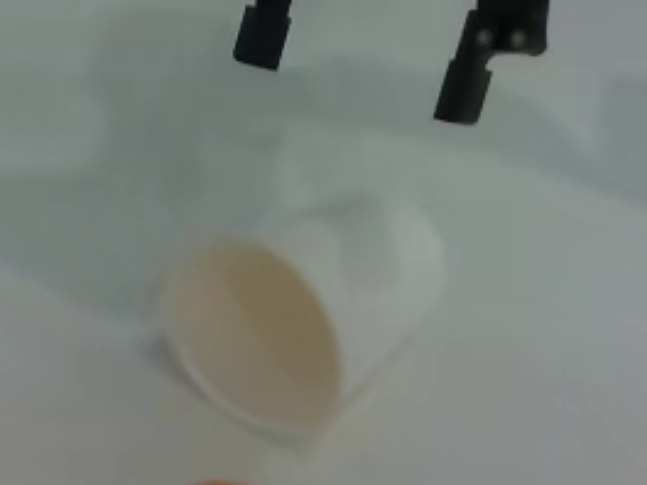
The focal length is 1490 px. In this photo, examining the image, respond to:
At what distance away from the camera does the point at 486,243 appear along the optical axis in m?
0.616

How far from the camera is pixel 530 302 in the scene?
58.7 centimetres

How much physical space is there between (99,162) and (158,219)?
0.046 metres

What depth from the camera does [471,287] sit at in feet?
1.932

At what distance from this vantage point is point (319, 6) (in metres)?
0.775

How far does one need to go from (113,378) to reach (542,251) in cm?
19.6

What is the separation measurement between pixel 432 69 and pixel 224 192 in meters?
0.161

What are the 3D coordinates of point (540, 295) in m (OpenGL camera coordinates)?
(0.084, -0.020, -0.591)

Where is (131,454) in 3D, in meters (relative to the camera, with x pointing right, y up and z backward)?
(-0.062, -0.069, -0.485)

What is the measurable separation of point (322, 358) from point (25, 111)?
21.0cm

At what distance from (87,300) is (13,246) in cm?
4.2

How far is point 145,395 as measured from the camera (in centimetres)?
50.9

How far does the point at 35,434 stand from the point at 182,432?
4.9 centimetres

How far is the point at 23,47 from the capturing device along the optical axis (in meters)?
0.693

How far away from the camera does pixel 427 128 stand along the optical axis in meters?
0.684

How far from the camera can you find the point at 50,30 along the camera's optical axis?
0.710m

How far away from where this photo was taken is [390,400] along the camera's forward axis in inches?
20.73

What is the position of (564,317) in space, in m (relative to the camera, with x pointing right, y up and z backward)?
(0.092, -0.028, -0.583)
